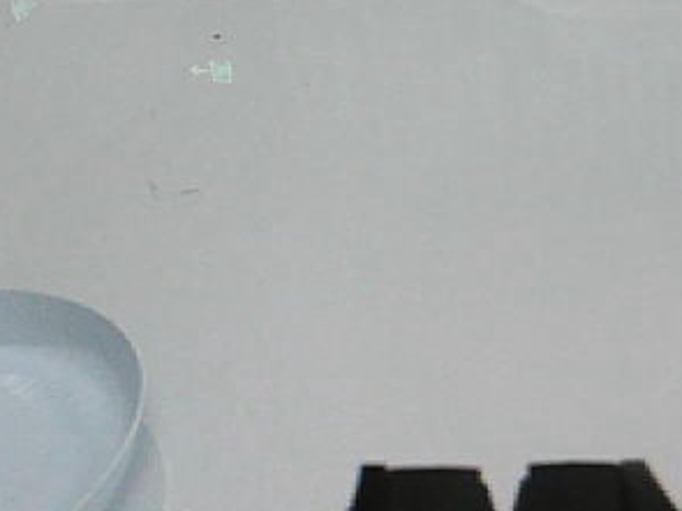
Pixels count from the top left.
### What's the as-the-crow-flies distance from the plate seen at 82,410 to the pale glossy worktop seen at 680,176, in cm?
28.1 centimetres

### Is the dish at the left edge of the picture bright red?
No, it is pale blue-grey.

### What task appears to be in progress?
The specific task is unclear, as the gripper is simply positioned over a mostly empty surface near a dish.

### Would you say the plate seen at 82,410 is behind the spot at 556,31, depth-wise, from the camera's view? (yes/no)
no

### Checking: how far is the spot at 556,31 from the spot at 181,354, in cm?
36.4 centimetres

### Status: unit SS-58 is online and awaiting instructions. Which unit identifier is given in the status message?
The unit identifier given is SS-58.

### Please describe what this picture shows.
The picture shows a pale grey surface with a few small marks, a shallow round dish partly visible at the lower left, and two dark gripper fingers at the bottom edge.

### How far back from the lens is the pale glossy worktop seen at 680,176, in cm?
51.6 centimetres

